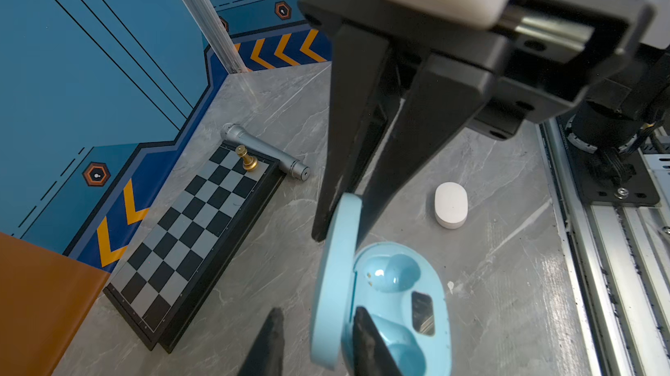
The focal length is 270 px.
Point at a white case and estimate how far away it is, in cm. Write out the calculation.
Pixel: (450, 205)
Endpoints: (451, 182), (451, 229)
Size in the image = 229 - 182 = 47 px
Actual size ~ 6.2 cm
Depth = focal length * actual size / size in the image = 270 * 6.2 / 47 = 35.6 cm
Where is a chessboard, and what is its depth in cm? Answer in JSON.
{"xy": [194, 239], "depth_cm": 45.4}
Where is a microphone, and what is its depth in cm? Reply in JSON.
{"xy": [262, 151], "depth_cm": 52.3}
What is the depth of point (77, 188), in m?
0.494
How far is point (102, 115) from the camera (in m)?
0.532
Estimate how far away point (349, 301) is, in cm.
10.0
